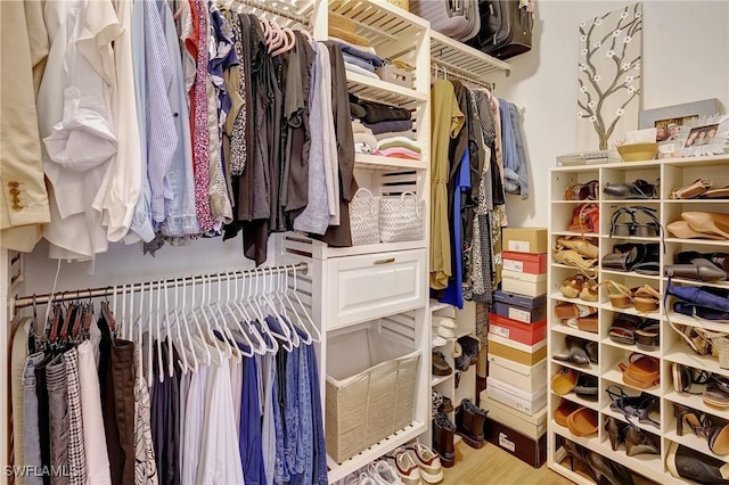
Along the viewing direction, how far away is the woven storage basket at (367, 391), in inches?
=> 71.7 in.
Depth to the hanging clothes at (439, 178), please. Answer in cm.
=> 201.1 cm.
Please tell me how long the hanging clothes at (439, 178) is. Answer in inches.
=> 35.6 in.
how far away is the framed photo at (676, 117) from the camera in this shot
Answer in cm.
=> 197.0 cm.
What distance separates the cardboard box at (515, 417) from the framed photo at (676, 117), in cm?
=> 153.7 cm.
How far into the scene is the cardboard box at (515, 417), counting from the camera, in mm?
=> 2221 mm.
